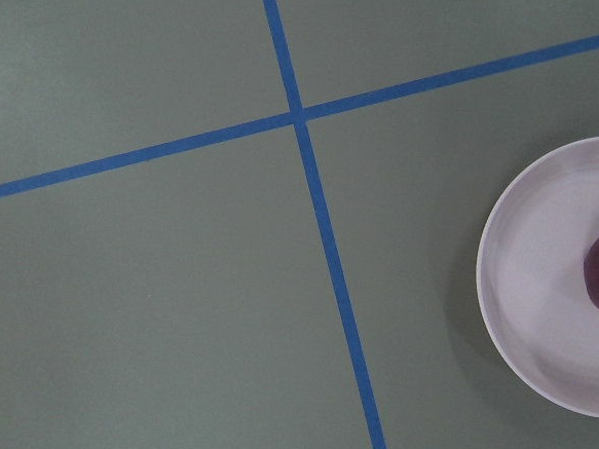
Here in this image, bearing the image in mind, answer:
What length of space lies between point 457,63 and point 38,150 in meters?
0.338

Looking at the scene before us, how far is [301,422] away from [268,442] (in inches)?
1.17

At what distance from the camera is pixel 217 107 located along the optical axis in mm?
377

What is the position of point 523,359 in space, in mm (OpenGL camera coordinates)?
(164, -99, -346)

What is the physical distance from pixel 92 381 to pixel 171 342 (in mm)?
69

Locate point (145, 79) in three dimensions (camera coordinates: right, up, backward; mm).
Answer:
(-122, 115, -381)

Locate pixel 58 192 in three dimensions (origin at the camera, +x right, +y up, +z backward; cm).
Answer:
(-19.1, 2.5, -38.2)

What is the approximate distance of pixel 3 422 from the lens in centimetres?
37.9

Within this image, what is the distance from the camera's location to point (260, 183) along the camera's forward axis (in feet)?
1.226

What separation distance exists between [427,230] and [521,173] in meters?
0.078

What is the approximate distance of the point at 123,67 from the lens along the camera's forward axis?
0.382 meters

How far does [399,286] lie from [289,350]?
9.9cm

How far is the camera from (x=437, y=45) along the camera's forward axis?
36.9cm

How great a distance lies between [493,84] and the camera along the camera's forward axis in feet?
1.202

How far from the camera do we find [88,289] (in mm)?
378

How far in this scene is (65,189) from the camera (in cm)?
38.2

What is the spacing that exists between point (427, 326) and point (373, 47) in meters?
0.220

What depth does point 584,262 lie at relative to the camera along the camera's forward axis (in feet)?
1.153
